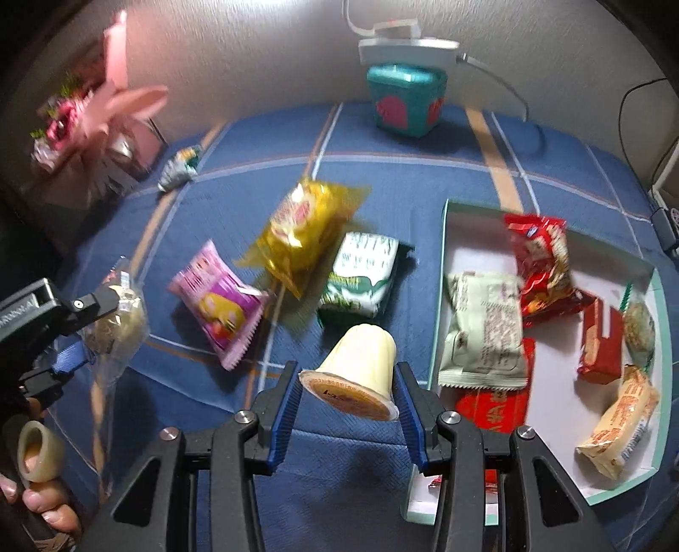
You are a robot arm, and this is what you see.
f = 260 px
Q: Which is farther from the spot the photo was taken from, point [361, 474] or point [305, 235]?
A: point [305, 235]
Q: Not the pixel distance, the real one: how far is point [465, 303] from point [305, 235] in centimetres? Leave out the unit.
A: 12.2
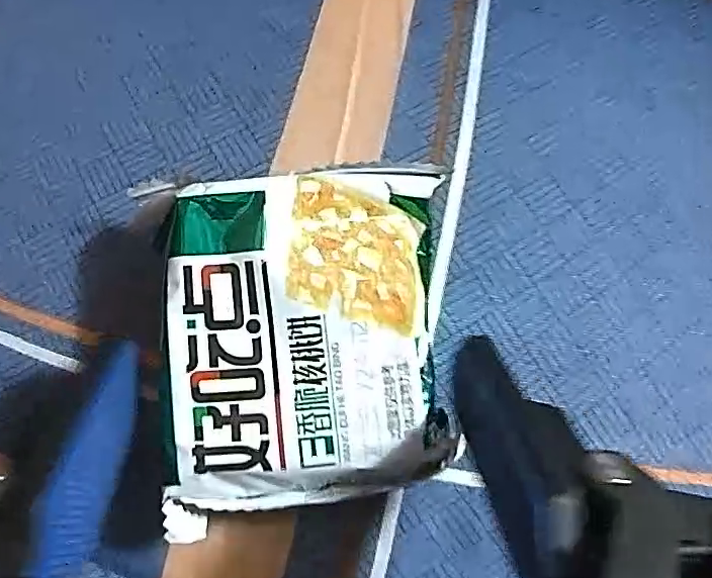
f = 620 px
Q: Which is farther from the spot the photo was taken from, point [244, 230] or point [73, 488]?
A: point [244, 230]
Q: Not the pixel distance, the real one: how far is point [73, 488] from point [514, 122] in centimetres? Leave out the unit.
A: 11.8
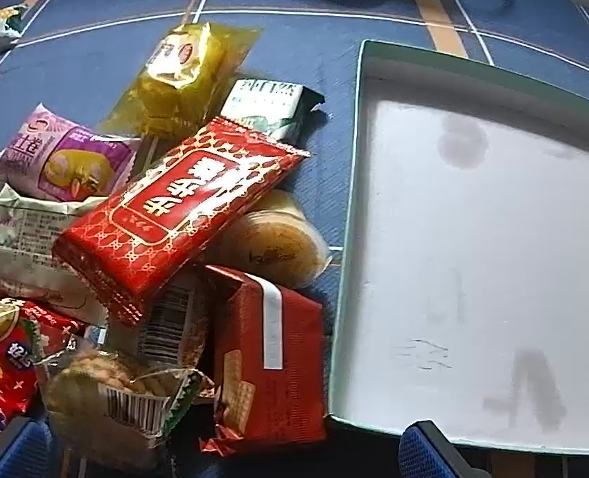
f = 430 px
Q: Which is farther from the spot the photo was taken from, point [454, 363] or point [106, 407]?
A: point [454, 363]
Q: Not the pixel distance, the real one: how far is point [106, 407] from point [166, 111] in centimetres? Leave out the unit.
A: 16.5
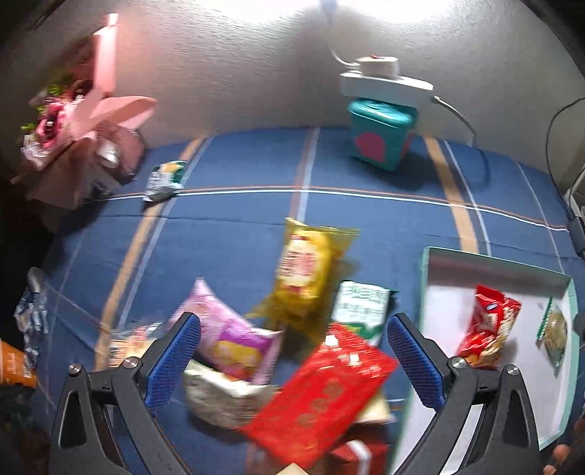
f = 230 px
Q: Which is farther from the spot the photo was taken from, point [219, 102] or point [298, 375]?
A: point [219, 102]
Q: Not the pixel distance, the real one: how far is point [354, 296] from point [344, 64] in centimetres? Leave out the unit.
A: 28.5
